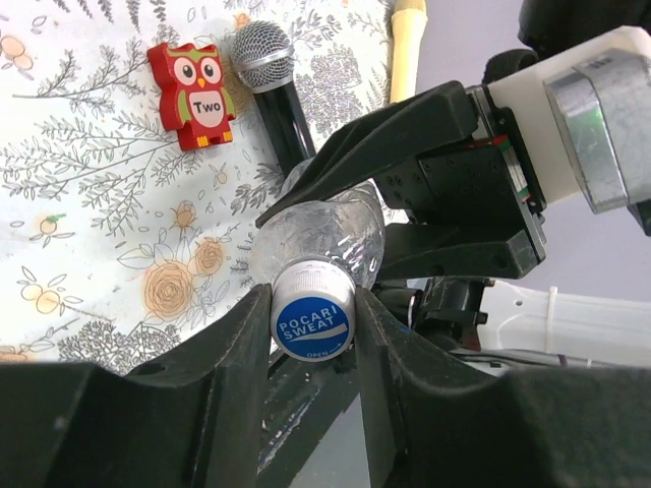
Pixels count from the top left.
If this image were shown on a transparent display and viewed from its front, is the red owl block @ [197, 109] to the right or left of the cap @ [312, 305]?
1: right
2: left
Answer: 2: left
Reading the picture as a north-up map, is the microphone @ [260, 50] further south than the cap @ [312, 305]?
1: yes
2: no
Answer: 2: no
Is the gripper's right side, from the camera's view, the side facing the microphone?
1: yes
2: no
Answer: 2: no
